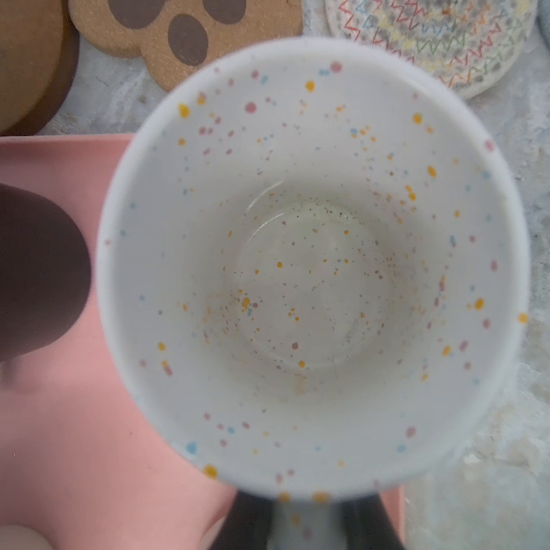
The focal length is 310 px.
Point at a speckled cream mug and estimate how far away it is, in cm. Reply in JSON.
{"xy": [312, 256], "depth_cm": 13.8}
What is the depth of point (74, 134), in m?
0.166
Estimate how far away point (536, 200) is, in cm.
16.0
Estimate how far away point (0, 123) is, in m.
0.156
